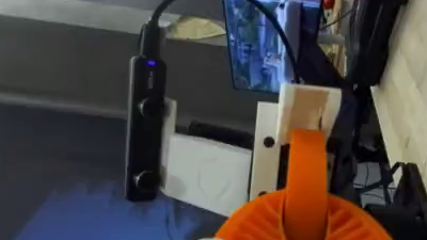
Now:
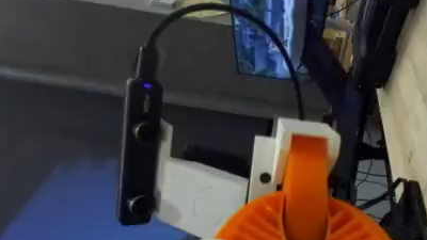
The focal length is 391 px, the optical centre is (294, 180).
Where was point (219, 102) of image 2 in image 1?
[215, 121]
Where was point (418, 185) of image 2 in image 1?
[417, 166]
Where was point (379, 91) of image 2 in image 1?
[373, 89]
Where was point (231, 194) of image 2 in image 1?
[235, 165]
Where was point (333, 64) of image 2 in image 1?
[328, 70]
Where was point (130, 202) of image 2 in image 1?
[136, 177]
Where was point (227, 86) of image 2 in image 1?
[223, 105]
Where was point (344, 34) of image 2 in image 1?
[336, 48]
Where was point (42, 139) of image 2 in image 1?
[39, 162]
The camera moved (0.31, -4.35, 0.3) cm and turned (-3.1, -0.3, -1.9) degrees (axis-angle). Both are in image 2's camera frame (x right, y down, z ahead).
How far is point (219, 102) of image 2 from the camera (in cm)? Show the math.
Match in image 1: (215, 121)
Lens distortion: small
Without the rotation = (215, 121) rotated by (3.1, 0.3, 1.9) degrees = (219, 97)
Disparity in y = 97 − 102 = -5 px, too small to triangulate
Estimated depth ≈ 329.1 cm
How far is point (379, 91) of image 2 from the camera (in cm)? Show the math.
Match in image 1: (373, 89)
Lens distortion: small
Without the rotation = (373, 89) rotated by (3.1, 0.3, 1.9) degrees = (380, 69)
Disparity in y = 69 − 91 = -22 px
Pixels from centre = 69 − 180 = -111 px
Depth = (focal length × move down − pixels from centre × move ahead) ÷ disparity = (391 × (-4.35) − (-111) × 0.3) ÷ (-22) = (-1700.85 − (-33.3)) ÷ (-22) = -1667.55 ÷ (-22) = 75.8 cm
